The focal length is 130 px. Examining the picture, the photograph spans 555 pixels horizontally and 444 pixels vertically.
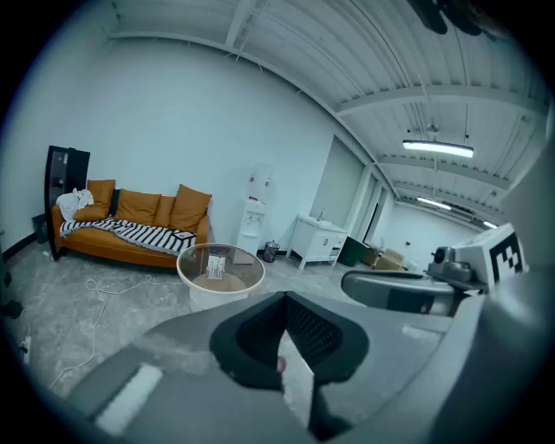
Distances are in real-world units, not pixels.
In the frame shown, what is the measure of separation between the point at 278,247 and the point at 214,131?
171.8 centimetres

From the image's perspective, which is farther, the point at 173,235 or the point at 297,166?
the point at 297,166

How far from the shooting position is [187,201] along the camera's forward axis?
1.232m

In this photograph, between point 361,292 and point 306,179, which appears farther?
point 306,179

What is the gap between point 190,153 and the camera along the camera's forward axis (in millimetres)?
1186

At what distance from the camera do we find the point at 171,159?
3.624 feet

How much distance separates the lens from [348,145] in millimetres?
2289

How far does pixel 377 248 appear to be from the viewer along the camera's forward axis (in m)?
3.292

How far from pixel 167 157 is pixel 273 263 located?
1.909 metres

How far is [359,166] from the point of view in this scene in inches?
108.36

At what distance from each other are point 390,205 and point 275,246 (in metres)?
4.668

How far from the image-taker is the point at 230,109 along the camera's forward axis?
3.987 ft

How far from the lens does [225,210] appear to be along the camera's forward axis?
1.574m

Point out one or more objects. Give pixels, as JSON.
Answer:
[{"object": "orange sofa", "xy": [137, 250]}, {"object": "water dispenser", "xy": [256, 208]}]

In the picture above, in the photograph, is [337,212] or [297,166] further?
[337,212]

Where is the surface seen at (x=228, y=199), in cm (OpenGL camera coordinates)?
(-64.1, 29.3, -155.3)

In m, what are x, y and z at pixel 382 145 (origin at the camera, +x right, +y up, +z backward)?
(2.153, 1.641, -2.081)

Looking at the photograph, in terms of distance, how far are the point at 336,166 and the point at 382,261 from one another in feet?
7.899
